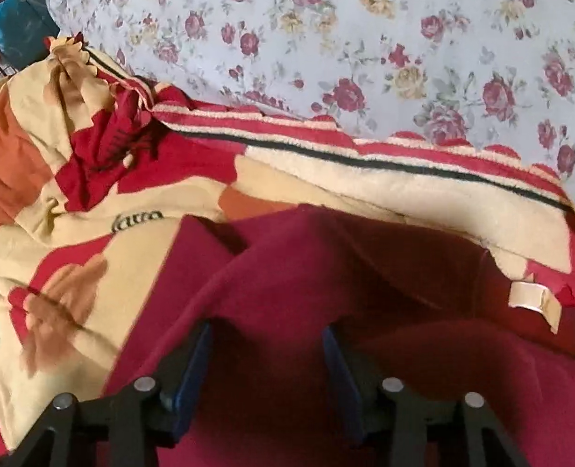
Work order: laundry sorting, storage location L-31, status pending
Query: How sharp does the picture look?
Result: Rather soft and slightly blurry
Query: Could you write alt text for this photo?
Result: A two-fingered black gripper reaches over maroon fabric lying on a patterned blanket and a floral sheet.
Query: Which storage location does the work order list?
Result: L-31
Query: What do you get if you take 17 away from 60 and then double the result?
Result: You get 86, because 60 minus 17 is 43 and twice 43 is 86.
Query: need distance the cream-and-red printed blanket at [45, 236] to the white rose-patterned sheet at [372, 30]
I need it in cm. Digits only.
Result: 34.2
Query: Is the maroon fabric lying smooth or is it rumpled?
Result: It is rumpled, with soft folds and creases.
